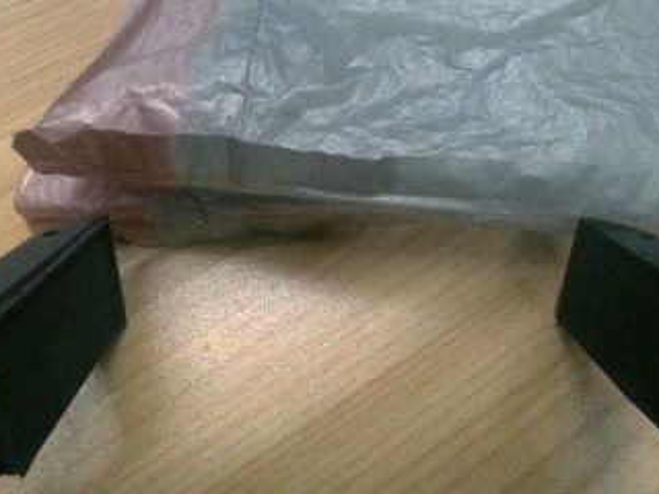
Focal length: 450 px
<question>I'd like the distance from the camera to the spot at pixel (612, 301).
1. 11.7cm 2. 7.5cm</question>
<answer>2</answer>
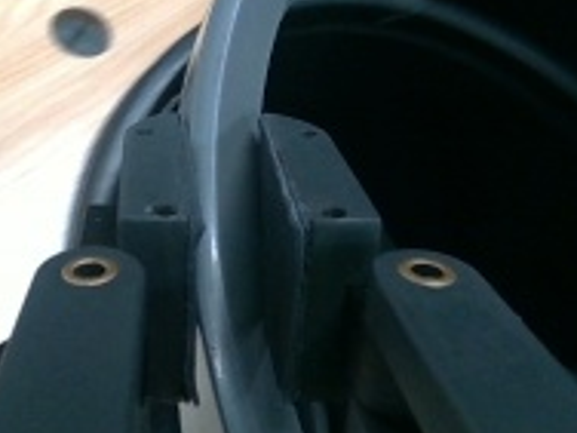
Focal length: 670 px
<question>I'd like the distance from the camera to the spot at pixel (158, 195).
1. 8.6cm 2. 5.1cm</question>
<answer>1</answer>
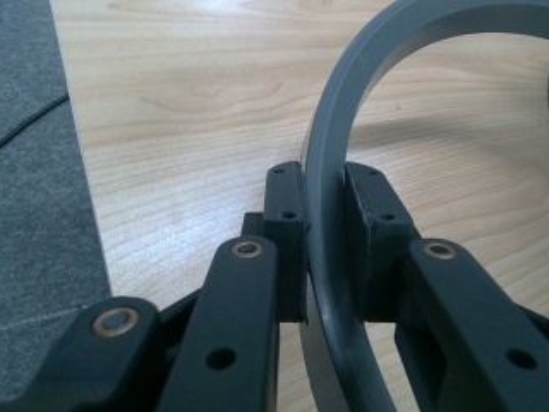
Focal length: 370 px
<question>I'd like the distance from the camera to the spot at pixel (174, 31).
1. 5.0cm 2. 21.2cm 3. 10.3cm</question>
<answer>2</answer>
